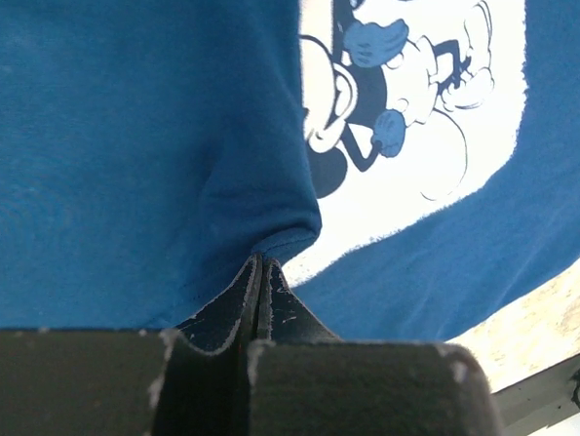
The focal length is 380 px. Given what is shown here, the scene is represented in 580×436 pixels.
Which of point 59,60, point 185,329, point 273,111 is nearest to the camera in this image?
point 185,329

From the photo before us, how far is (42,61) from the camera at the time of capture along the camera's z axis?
12.0 centimetres

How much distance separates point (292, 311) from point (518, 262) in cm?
24.7

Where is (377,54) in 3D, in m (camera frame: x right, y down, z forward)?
(0.038, -0.070, 0.165)

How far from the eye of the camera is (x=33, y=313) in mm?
157

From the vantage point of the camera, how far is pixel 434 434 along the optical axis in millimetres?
29

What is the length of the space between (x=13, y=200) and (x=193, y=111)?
7.3 cm

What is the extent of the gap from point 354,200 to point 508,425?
0.38 metres

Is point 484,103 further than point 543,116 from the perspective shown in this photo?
No

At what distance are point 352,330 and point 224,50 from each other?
0.589 ft

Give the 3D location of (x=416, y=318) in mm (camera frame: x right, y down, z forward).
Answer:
(87, 69, 263)

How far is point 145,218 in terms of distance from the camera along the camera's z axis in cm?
15.8

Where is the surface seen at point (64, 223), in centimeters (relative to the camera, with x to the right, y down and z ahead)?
(-8.8, 0.2, 14.6)

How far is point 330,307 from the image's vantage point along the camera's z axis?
0.736 ft

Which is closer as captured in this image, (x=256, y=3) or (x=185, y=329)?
(x=185, y=329)

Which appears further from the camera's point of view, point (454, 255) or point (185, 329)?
point (454, 255)

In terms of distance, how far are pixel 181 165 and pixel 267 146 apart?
36mm

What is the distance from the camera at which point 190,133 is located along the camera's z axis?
0.15 m

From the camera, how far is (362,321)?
241mm

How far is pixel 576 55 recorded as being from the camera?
0.21 meters

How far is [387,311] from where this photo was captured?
24.6 cm

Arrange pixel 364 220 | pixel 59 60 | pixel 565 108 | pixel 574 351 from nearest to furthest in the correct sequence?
pixel 59 60 < pixel 364 220 < pixel 565 108 < pixel 574 351

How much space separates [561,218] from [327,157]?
201 millimetres
